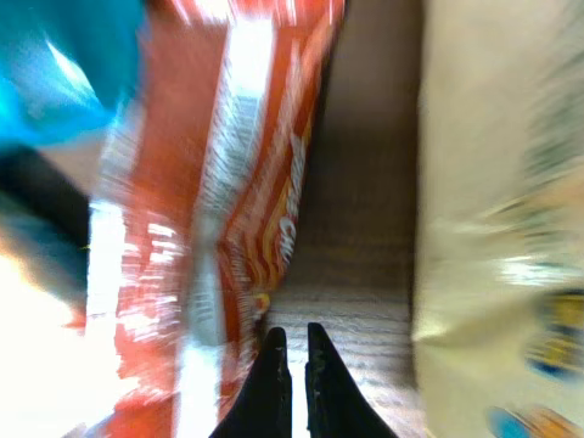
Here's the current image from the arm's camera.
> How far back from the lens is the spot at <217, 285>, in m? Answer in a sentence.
The range from the camera to the spot at <217, 285> is 0.096 metres.
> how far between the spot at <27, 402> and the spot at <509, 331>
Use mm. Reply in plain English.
Straight-line distance, the spot at <27, 402> to the spot at <509, 331>: 111 millimetres.
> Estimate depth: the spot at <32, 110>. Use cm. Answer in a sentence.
The camera sees the spot at <32, 110> at a depth of 8.2 centimetres.
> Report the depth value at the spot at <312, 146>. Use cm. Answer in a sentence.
Looking through the camera, the spot at <312, 146> is about 11.0 centimetres away.
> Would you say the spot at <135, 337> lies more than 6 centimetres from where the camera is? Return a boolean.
true
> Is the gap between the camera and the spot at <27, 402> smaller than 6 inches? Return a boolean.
true
